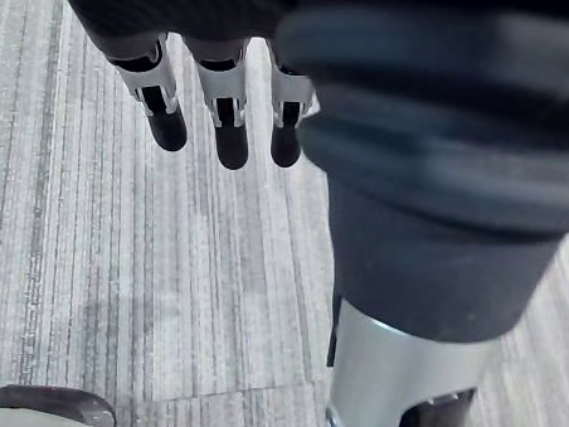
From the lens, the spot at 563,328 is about 613 millimeters away.
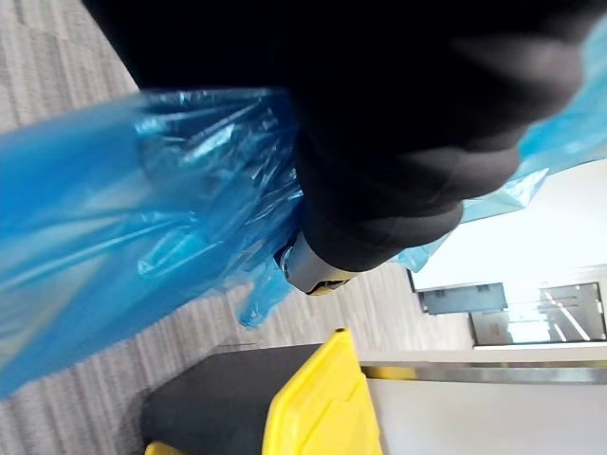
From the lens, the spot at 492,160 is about 66 millimeters away.
